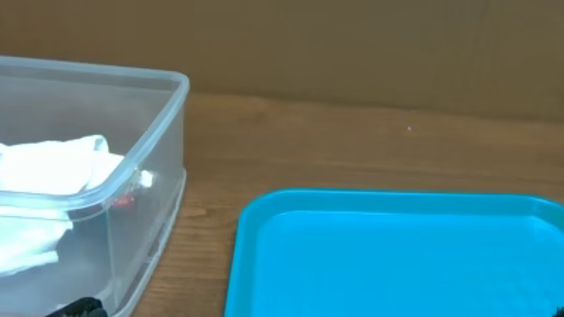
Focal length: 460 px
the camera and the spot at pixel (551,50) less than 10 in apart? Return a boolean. False
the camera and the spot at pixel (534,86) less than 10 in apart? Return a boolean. False
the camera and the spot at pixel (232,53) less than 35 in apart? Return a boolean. True
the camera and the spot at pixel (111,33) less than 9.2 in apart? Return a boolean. False
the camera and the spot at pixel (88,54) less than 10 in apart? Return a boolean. False
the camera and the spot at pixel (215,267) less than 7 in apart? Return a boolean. False
